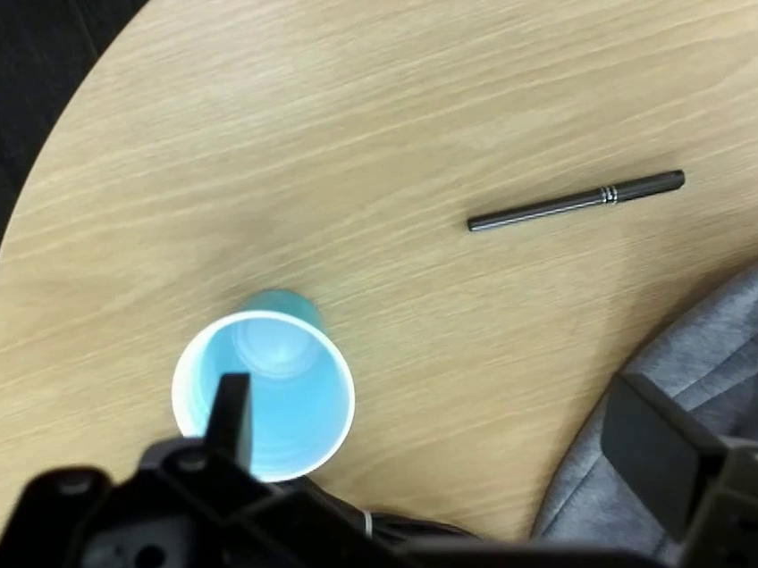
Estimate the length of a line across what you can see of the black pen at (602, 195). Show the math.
Physical size ≈ 13.6 cm
Endpoints: (467, 227), (684, 177)
Size in the image = √((684 - 467)² + (227 - 177)²) = 223 px
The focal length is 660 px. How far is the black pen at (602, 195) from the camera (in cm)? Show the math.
Depth = focal length · physical size / size in the image = 660 · 13.6 / 223 = 40.3 cm
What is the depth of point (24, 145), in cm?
117.6
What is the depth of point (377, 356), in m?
0.463
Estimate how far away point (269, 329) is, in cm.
43.6
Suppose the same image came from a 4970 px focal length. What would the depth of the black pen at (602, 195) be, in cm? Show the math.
Depth = focal length · physical size / size in the image = 4970 · 13.6 / 223 = 303.1 cm
